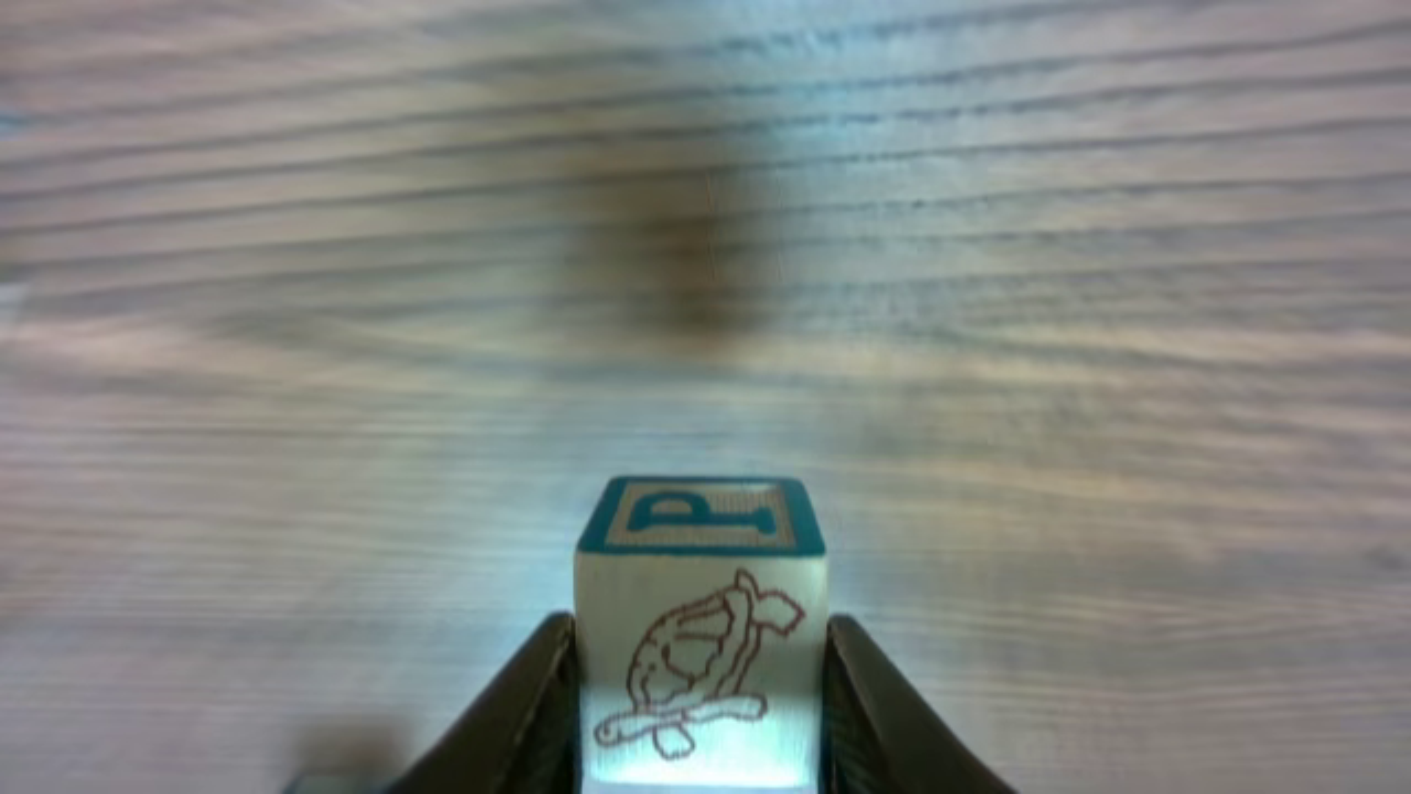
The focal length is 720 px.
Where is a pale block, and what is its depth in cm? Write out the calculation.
Location: (702, 563)
Edge pixels: (579, 630), (826, 634)
Apparent size = sqrt((826 - 579)**2 + (634 - 630)**2) = 247 px
Real size ~ 3.0 cm
Distance from the camera = focal length * real size / apparent size = 720 * 3.0 / 247 = 8.7 cm
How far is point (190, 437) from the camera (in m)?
0.152
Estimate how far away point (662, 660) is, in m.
0.086
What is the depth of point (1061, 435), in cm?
15.5
